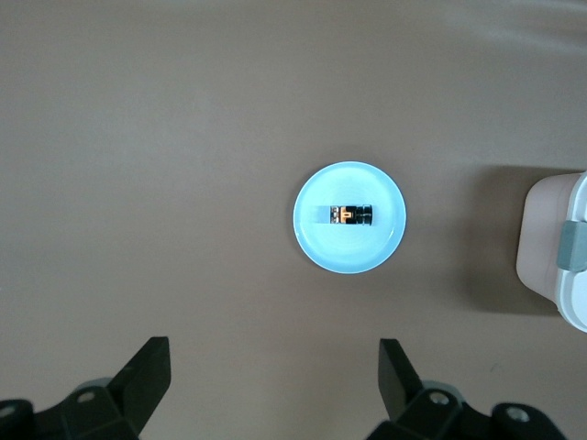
Question: Does the light blue plate surpass 12 cm in width?
a: Yes
b: No
Answer: a: Yes

